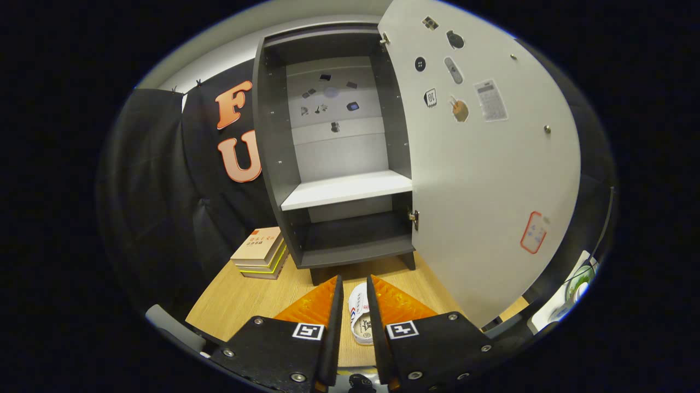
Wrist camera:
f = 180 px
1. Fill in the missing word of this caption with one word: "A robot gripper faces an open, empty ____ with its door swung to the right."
Cabinet
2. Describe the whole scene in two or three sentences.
A two-jawed gripper with orange fingers and black-and-white markers points toward a dark grey cabinet standing on a light wooden surface. The cabinet's pale door, dotted with stickers, is open to the right, showing a white shelf inside. A stack of books sits to the left, below large pinkish-orange letters on a black backdrop.
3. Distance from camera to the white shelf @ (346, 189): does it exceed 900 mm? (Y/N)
N.
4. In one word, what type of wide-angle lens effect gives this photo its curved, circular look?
Fisheye
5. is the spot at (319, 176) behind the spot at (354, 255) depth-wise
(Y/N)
Y.
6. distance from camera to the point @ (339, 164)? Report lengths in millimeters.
The point @ (339, 164) sits about 631 mm away.
